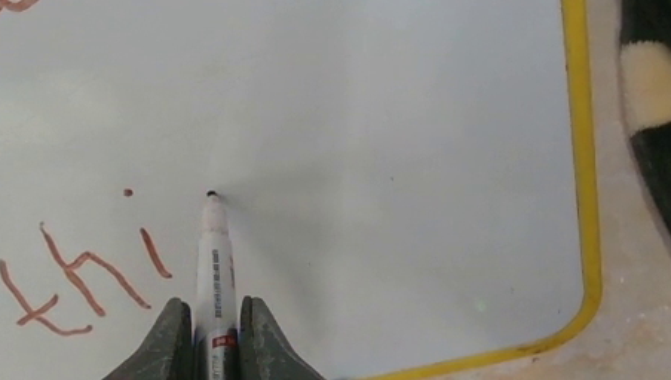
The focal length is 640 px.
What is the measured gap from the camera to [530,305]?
0.244 m

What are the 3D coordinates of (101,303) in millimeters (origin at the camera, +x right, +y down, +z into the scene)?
(-88, 43, 229)

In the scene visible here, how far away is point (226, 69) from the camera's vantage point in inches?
7.46

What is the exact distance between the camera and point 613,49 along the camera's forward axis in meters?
0.330

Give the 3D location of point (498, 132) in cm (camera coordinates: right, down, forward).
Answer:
(4.9, -1.7, 20.8)

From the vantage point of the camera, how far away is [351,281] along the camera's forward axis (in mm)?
233

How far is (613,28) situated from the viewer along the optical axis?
0.334 metres

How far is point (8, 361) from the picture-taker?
0.240 meters

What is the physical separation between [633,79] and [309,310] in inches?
7.47

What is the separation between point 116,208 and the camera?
0.210 m

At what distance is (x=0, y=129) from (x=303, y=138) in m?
0.096

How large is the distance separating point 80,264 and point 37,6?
0.301ft

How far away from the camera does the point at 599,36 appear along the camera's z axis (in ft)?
1.098

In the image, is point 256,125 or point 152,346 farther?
point 256,125

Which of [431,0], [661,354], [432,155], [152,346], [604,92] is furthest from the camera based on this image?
[604,92]

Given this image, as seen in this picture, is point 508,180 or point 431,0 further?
point 508,180

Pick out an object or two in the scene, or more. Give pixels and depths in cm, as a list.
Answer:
- whiteboard [352, 42]: 18.9 cm
- marker [213, 253]: 16.8 cm

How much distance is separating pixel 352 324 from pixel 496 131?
8.8 centimetres
